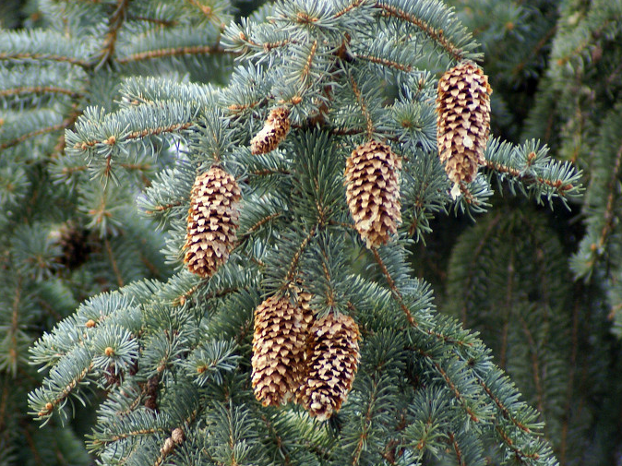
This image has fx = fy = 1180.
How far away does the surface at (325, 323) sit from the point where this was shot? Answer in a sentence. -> It's about 75.4 centimeters away.
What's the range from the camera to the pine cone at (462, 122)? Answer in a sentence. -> The pine cone at (462, 122) sits about 73.5 centimeters away.
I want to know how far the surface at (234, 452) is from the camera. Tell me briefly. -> Roughly 75.5 centimeters.
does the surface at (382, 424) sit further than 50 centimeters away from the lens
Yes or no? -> Yes
